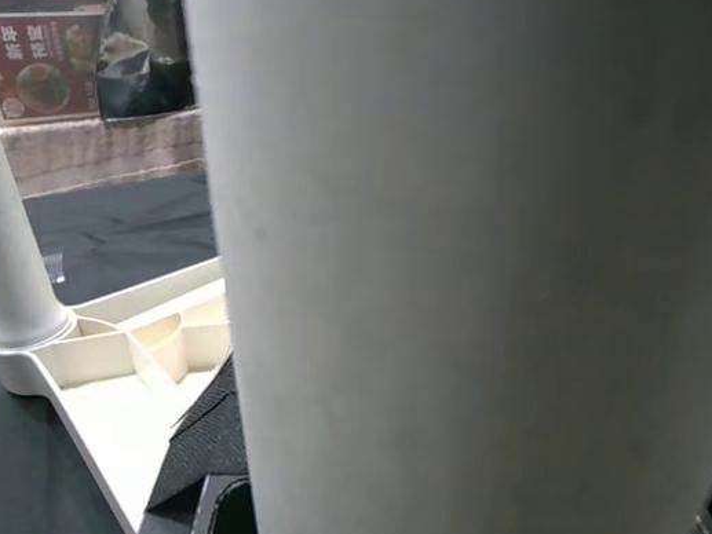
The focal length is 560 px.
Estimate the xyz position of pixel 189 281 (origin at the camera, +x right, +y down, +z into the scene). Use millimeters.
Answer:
(-121, 10, 402)

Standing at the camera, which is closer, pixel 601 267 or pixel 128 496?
pixel 601 267

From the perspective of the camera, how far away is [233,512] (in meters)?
0.07

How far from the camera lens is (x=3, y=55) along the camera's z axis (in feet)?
3.17

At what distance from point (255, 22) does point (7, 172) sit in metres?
0.33

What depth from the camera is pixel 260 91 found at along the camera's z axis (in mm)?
43

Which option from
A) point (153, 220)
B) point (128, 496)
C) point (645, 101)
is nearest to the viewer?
point (645, 101)

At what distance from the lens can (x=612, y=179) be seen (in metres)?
0.04

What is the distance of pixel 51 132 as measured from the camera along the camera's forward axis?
1.01m

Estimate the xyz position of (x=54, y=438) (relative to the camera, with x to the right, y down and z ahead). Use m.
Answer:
(-0.171, 0.097, 0.312)

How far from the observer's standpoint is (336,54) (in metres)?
0.04

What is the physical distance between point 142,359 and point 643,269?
31.8 cm

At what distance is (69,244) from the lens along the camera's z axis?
0.53m

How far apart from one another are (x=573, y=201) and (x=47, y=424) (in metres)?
0.36

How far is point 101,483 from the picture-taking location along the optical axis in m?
0.26

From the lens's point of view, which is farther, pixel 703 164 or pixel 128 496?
pixel 128 496

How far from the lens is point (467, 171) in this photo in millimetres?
40

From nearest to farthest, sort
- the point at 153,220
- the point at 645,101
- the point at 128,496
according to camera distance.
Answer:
the point at 645,101 < the point at 128,496 < the point at 153,220

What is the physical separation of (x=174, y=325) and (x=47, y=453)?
0.10 metres

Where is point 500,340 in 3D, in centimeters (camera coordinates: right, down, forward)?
(1.1, 0.6, 4.5)

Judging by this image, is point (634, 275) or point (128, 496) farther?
point (128, 496)

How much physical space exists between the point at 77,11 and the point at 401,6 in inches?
45.76

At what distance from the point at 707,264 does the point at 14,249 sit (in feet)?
1.16
